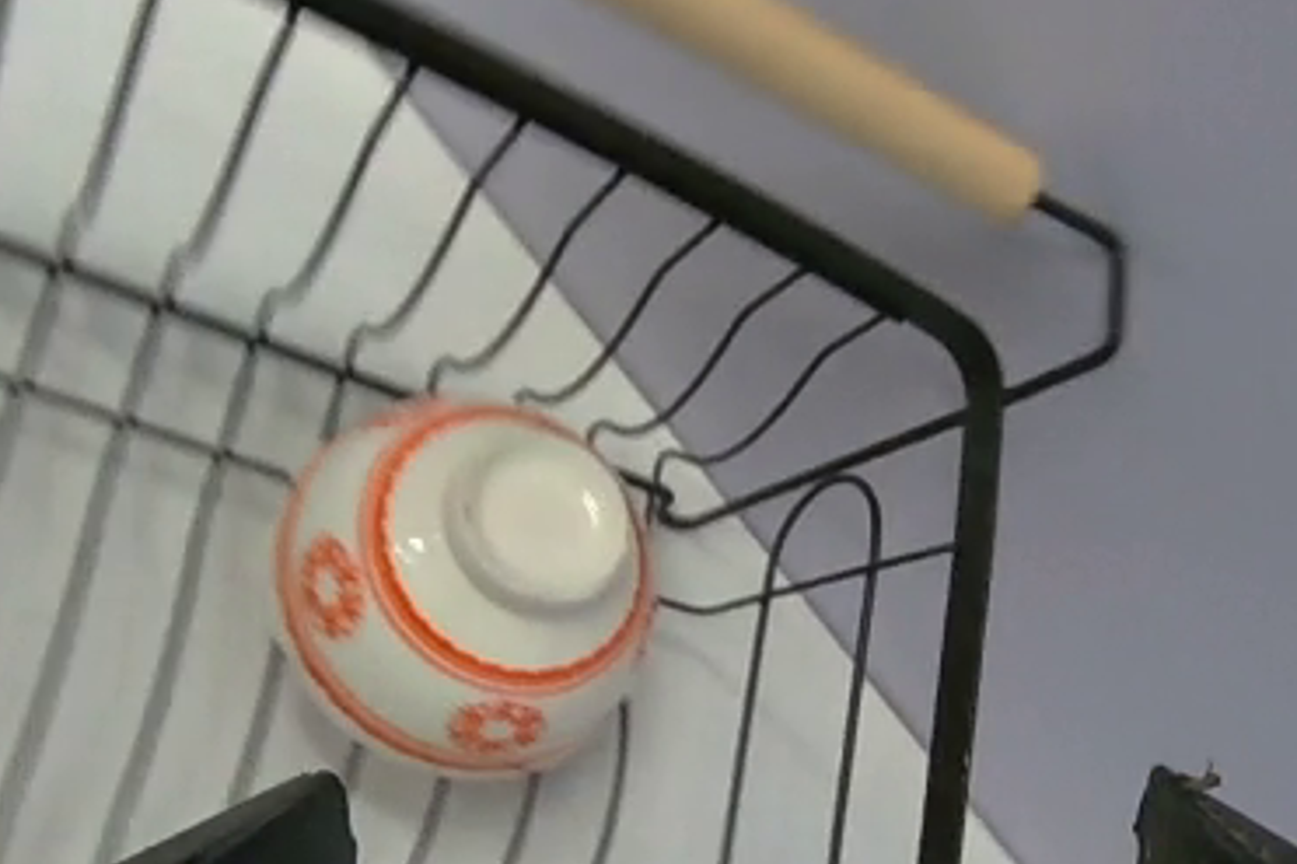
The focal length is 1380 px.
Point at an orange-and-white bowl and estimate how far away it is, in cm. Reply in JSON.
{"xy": [466, 596], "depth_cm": 35.3}
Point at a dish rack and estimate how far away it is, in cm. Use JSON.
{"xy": [54, 197], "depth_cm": 38.7}
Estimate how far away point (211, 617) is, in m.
0.388
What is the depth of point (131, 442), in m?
0.384
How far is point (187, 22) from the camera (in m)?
0.415
